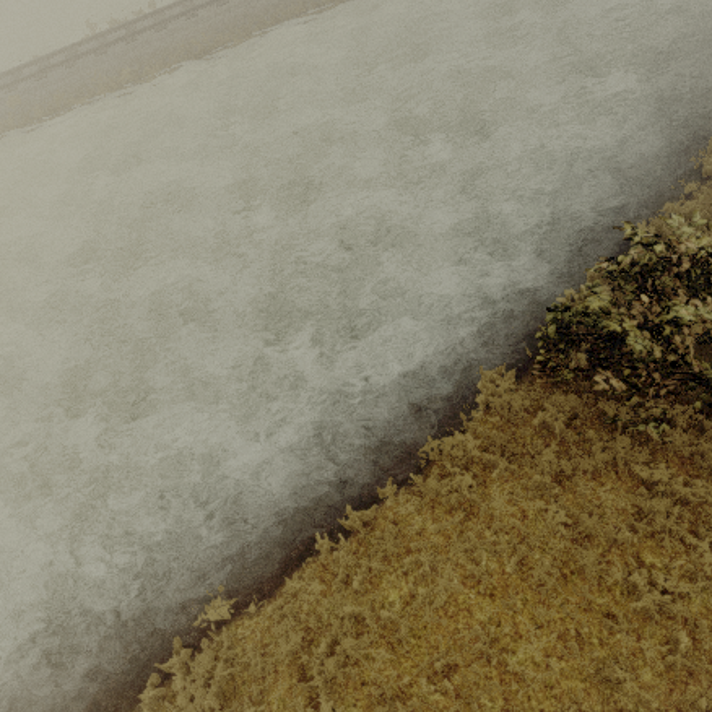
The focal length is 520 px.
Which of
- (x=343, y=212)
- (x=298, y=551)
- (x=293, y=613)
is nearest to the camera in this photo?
(x=293, y=613)

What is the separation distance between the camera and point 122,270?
1436 cm

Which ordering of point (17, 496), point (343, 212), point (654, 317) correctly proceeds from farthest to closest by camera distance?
point (343, 212) > point (17, 496) > point (654, 317)

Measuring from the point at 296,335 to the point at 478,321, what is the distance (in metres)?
3.90

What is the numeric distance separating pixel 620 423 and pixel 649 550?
1.84m

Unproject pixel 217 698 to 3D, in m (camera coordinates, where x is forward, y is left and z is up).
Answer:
(7.27, 2.00, -4.90)

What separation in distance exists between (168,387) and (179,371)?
1.50 feet

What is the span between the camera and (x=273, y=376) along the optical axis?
11.0 metres

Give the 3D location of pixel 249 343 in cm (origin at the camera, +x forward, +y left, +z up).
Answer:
(1171, 246, 27)

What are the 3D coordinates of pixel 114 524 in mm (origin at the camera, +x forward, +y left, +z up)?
(9653, 4646, -3231)

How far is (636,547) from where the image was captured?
7.61 metres

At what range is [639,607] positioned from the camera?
22.9 feet

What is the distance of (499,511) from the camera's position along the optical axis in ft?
27.0

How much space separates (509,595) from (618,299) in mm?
4416

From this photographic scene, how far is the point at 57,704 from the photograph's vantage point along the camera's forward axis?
7.81 metres

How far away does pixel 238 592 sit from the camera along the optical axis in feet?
27.1

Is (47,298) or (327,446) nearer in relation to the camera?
(327,446)

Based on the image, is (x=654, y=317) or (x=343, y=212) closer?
(x=654, y=317)

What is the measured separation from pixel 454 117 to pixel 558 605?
12894 millimetres

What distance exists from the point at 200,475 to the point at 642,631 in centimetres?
745

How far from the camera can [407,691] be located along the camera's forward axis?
7060 mm

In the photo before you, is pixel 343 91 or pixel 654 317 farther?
pixel 343 91

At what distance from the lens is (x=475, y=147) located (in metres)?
14.1
